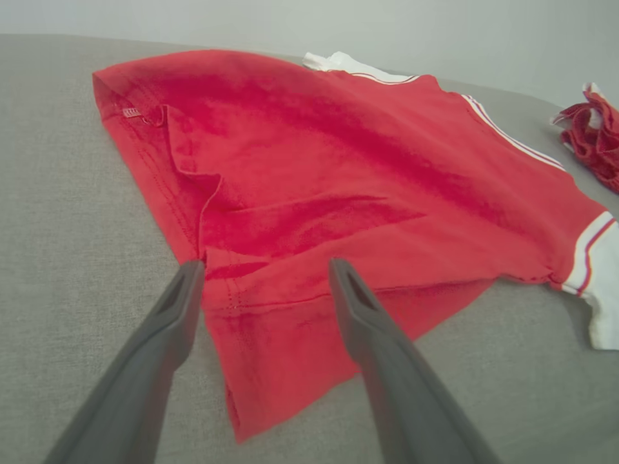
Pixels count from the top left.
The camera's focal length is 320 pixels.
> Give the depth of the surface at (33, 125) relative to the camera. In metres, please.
About 0.215 metres
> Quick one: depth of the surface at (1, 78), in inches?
About 9.7 inches
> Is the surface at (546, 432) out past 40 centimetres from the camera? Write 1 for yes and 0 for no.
0
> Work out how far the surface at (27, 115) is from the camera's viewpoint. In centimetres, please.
About 22.1 centimetres
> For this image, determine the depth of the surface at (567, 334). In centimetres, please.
About 25.9 centimetres
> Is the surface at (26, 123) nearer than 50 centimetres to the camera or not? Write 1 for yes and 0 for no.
1
